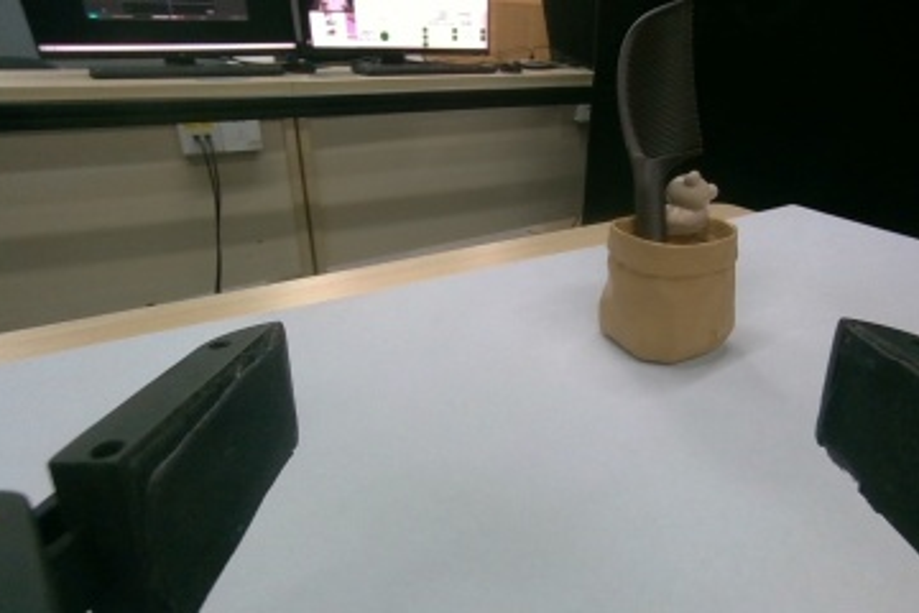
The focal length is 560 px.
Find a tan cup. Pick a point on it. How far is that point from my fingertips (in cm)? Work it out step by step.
Where the fingertips would meet: at (548, 343), depth ≈ 11.4 cm
Tan cup: at (667, 295), depth ≈ 31.4 cm
Forward = object depth − fingertip depth = 31.4 − 11.4 = 20.0 cm
Right of the fingertips ≈ 8.4 cm
Down from the fingertips ≈ -1.4 cm
Straight-line distance = √(forward² + right² + down²) = √(20.0² + 8.4² + (-1.4)²) = 21.7 cm
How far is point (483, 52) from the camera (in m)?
1.796
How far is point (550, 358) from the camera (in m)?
0.342
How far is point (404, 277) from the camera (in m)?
0.505
